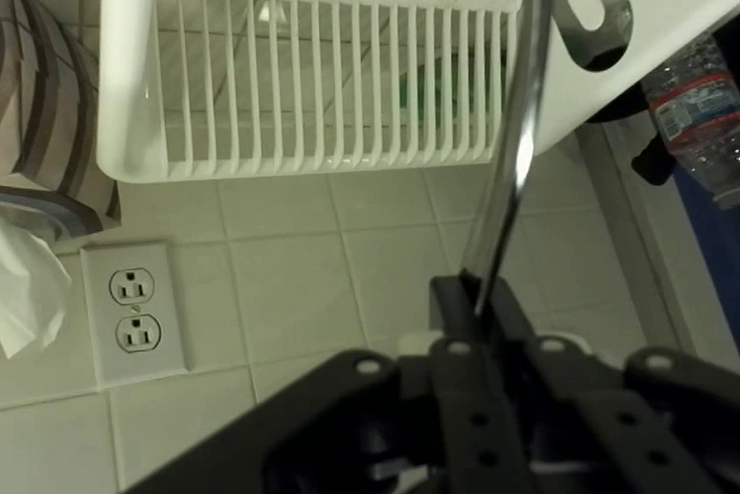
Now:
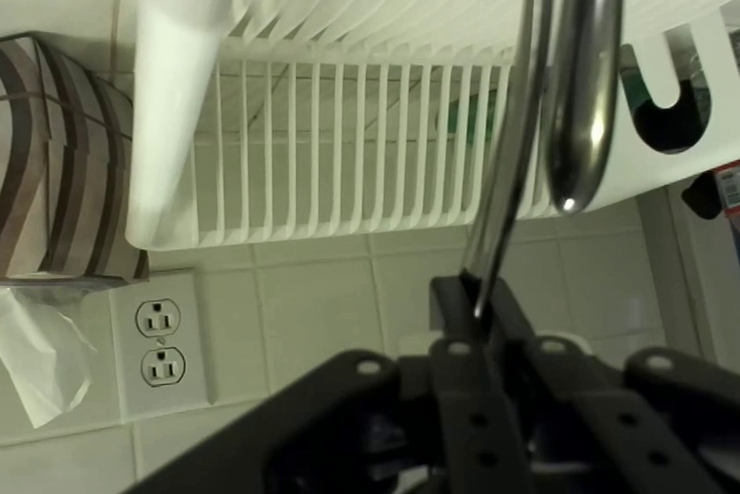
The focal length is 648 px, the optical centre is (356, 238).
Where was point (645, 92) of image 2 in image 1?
[575, 20]
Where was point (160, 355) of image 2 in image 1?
[135, 322]
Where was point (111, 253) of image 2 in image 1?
[83, 183]
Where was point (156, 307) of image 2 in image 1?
[130, 276]
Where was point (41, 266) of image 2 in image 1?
[15, 169]
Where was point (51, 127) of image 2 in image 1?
[23, 50]
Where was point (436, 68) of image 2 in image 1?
[384, 11]
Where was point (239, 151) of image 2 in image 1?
[204, 83]
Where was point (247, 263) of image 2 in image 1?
[219, 236]
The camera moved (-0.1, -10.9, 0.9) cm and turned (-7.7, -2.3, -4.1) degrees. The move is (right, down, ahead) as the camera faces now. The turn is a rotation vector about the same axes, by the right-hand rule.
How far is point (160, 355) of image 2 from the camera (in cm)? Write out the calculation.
Same point in image 1: (135, 322)
Lens distortion: small
With the camera's turn undone = (135, 322) rotated by (7.7, 2.3, 4.1) degrees = (163, 219)
Parallax in y = 219 - 355 = -136 px
Pixels from centre = 219 - 238 = -19 px
Depth = (focal length * move down - pixels from centre * move ahead) / parallax = (648 * (-10.9) - (-19) * 0.9) / (-136) = (-7063.2 - (-17.1)) / (-136) = -7046.1 / (-136) = 51.8 cm
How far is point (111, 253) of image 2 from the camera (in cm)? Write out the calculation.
Same point in image 1: (83, 183)
Lens distortion: small
With the camera's turn undone = (83, 183) rotated by (7.7, 2.3, 4.1) degrees = (115, 77)
Parallax in y = 77 - 253 = -176 px
Pixels from centre = 77 - 238 = -161 px
Depth = (focal length * move down - pixels from centre * move ahead) / parallax = (648 * (-10.9) - (-161) * 0.9) / (-176) = (-7063.2 - (-144.9)) / (-176) = -6918.3 / (-176) = 39.3 cm
